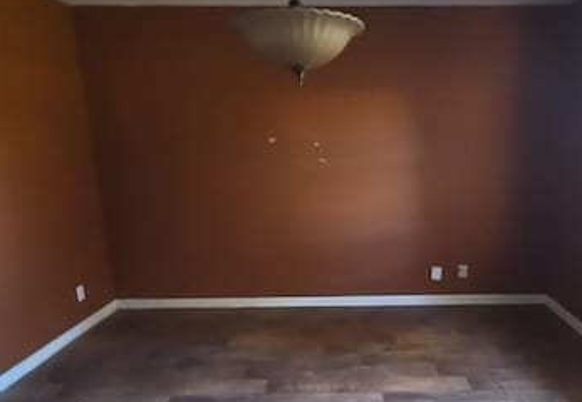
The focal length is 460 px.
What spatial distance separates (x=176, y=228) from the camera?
3.96 m

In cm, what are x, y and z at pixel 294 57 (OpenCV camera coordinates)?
(3, -51, 169)

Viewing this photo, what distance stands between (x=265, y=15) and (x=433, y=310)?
2813 millimetres

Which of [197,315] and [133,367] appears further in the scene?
[197,315]

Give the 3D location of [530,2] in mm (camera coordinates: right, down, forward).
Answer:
(1779, -1471, 3198)

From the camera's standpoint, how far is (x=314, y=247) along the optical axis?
382 cm

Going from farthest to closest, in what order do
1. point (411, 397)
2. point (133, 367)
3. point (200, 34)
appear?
1. point (200, 34)
2. point (133, 367)
3. point (411, 397)

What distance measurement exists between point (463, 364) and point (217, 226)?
219cm

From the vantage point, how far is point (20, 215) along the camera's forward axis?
3.21m

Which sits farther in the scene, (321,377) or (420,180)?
(420,180)

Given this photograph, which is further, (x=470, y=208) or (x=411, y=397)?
(x=470, y=208)

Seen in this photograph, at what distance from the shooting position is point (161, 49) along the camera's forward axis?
3.75 metres

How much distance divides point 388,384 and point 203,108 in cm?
246

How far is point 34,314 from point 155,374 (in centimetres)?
92

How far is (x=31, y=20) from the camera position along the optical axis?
3.37 metres

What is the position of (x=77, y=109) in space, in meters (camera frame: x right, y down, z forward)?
(-1.54, -0.68, 3.82)

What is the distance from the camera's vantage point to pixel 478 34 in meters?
3.37

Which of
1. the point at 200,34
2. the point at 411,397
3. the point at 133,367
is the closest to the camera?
the point at 411,397

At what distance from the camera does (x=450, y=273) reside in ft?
12.0

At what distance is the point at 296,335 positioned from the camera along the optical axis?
3348 mm

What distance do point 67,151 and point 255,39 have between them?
8.17 ft

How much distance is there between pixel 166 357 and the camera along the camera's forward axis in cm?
317

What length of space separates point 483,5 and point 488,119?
0.84 meters
